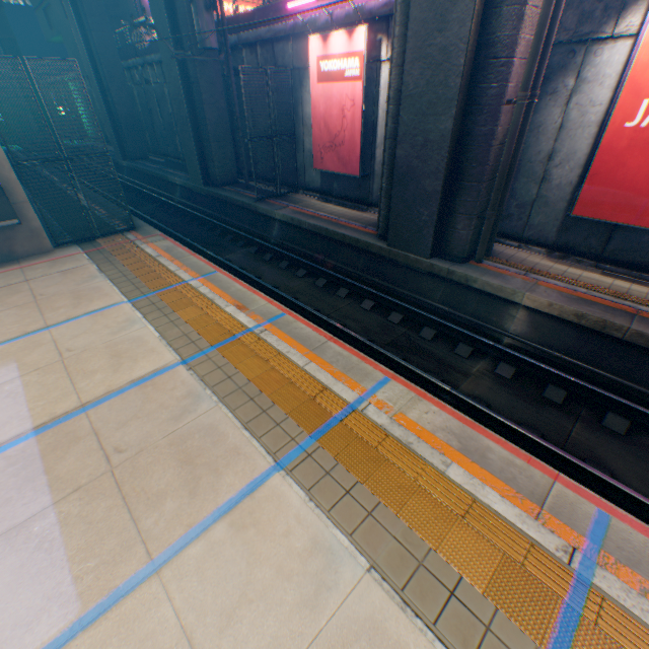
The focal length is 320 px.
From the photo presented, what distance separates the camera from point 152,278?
8711mm

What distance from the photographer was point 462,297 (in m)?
8.97

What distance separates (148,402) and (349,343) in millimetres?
4530

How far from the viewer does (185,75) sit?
15109mm

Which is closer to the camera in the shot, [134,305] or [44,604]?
[44,604]

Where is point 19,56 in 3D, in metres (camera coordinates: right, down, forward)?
(-41.64, -36.65, 44.34)

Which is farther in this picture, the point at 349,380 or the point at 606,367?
the point at 606,367

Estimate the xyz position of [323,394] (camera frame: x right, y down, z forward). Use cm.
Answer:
(-1, 113, 520)

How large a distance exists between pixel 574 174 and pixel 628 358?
4.85 m

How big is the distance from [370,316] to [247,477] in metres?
6.05

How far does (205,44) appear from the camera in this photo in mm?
13008

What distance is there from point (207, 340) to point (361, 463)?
388 centimetres

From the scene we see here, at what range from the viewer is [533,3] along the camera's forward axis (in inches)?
251

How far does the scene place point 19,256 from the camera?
9852mm

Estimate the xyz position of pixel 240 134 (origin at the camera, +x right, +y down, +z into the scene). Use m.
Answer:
(-4.02, -9.14, 15.59)

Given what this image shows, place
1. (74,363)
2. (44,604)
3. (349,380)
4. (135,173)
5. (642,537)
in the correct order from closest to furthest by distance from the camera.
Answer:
(44,604) → (642,537) → (349,380) → (74,363) → (135,173)

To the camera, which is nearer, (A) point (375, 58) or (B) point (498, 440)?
(B) point (498, 440)

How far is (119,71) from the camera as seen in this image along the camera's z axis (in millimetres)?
23047

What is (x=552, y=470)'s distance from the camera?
412cm

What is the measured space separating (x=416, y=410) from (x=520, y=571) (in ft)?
7.00

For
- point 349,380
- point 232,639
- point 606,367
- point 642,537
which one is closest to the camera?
point 232,639

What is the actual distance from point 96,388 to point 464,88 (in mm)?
9571

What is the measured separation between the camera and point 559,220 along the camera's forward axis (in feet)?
29.6
